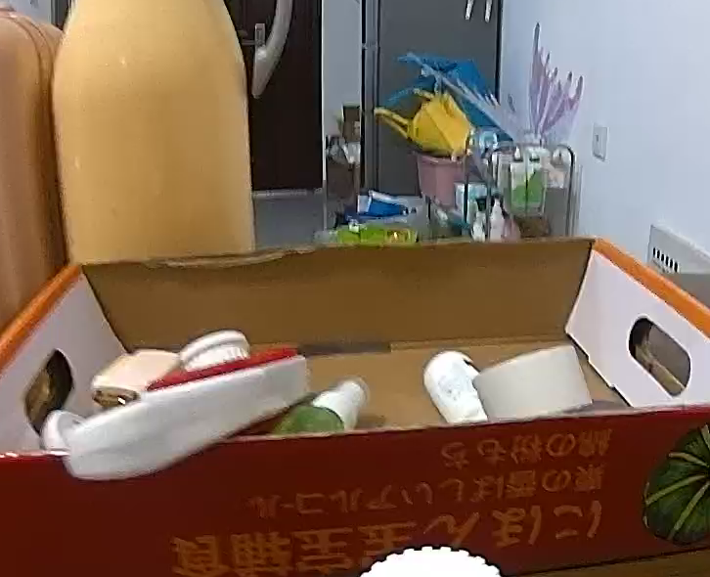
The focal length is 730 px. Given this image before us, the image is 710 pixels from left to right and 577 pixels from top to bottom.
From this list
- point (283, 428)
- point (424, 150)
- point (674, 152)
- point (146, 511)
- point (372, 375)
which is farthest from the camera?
point (424, 150)

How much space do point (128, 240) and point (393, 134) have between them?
8.599ft

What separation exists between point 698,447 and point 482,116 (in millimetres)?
2304

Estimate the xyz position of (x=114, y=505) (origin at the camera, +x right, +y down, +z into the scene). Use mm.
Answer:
(-81, 68, 225)

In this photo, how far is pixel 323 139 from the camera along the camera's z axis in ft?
15.346

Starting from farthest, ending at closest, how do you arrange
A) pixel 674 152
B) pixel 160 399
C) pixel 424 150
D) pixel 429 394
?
pixel 424 150 → pixel 674 152 → pixel 429 394 → pixel 160 399

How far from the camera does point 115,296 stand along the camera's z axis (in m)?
0.436

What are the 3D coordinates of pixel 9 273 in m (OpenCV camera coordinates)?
(-0.241, -0.019, 0.471)

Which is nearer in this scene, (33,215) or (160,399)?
(160,399)

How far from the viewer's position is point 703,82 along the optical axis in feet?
4.208

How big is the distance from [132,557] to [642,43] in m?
1.664

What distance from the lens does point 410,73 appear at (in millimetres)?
2879

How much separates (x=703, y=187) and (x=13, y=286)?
4.109 feet

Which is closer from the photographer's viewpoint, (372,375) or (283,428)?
(283,428)

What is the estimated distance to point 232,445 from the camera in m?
0.220

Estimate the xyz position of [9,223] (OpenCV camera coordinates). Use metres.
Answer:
(-0.236, -0.052, 0.460)

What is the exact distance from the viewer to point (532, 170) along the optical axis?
1.922 metres

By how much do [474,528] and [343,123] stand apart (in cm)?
398.3

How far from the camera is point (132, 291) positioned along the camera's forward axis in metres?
0.436

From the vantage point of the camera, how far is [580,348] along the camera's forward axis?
1.480 ft

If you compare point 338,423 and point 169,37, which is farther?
point 169,37

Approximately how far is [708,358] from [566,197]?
1.821 m

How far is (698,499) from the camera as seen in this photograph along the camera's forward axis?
0.248m
